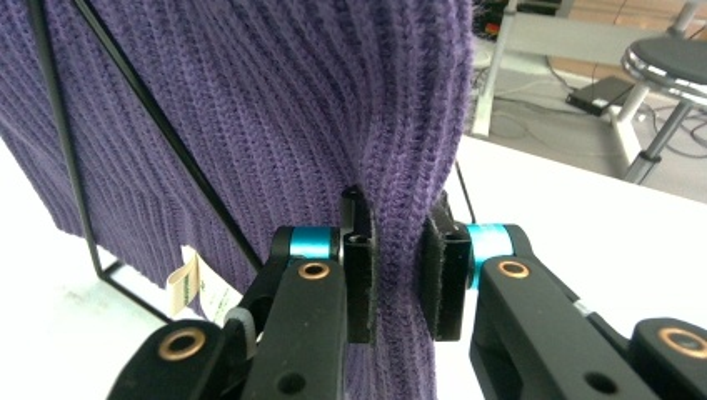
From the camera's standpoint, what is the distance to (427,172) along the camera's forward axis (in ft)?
0.24

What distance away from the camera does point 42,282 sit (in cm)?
21.9

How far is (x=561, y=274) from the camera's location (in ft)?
0.78

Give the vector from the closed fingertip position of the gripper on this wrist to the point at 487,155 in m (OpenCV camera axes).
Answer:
(0.125, -0.050, 0.250)

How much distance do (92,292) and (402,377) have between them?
0.20 m

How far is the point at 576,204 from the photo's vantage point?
0.29 m

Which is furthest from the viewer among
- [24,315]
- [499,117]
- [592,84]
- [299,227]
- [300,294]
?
[592,84]

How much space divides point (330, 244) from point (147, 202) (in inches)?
3.16

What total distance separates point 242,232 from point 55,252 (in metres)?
0.21

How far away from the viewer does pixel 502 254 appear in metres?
0.08

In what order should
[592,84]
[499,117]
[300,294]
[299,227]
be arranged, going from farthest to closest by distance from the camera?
[592,84] > [499,117] > [299,227] > [300,294]

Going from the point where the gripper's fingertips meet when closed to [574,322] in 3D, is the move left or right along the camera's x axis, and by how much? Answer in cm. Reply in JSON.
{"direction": "right", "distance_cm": 2.5}

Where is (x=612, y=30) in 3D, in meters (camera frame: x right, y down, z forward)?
(1.002, -0.652, 1.390)

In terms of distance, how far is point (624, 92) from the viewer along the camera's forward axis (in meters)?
1.84

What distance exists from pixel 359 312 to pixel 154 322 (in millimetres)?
170

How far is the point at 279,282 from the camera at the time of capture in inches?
2.79

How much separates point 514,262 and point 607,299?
0.20 meters

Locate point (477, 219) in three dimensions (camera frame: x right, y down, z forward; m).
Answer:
(0.094, 0.015, 0.273)

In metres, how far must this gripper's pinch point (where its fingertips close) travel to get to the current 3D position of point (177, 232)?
0.07

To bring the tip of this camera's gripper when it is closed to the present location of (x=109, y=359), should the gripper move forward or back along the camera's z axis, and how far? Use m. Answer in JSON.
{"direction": "forward", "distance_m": 0.073}

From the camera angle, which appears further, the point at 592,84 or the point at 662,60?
the point at 592,84

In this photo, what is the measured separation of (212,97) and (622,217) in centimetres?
31.4

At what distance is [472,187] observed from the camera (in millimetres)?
301

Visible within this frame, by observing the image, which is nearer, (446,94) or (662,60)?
(446,94)

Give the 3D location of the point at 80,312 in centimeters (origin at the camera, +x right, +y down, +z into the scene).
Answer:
(-15.5, 6.4, 20.4)

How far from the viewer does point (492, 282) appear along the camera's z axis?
0.07 m

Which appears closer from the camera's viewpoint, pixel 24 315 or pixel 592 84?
pixel 24 315
